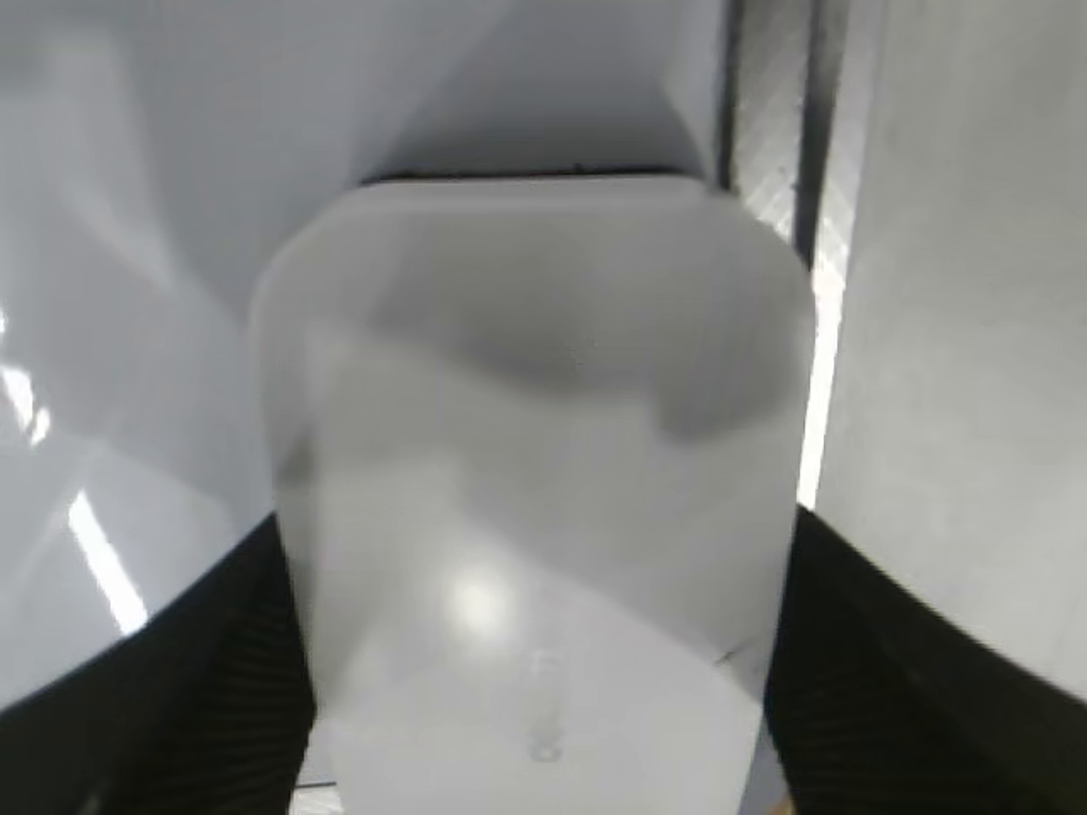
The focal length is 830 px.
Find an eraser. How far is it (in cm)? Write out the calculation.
Pixel: (535, 493)
Edges: (277, 494), (795, 494)
Span in pixels = 795 - 277 = 518 px
True span: about 5.9 cm
Depth = focal length * true span / span in pixels = 830 * 5.9 / 518 = 9.5 cm
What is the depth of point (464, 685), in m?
0.11
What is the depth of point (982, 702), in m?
0.07
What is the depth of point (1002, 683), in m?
0.07
